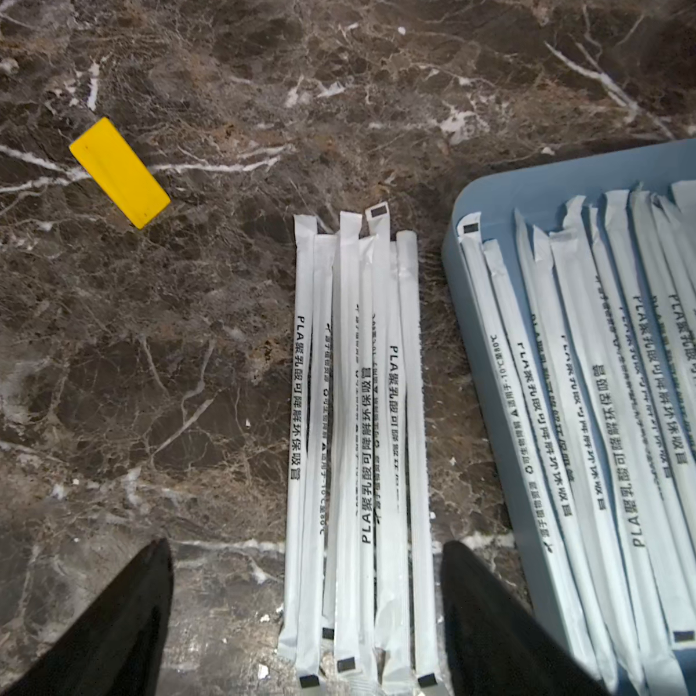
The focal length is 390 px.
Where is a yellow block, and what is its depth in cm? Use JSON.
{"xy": [103, 153], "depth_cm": 23.8}
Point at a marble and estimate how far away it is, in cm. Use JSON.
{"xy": [37, 412], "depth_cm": 23.7}
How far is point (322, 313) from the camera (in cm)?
24.1
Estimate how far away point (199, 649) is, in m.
0.21
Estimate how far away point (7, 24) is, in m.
0.30
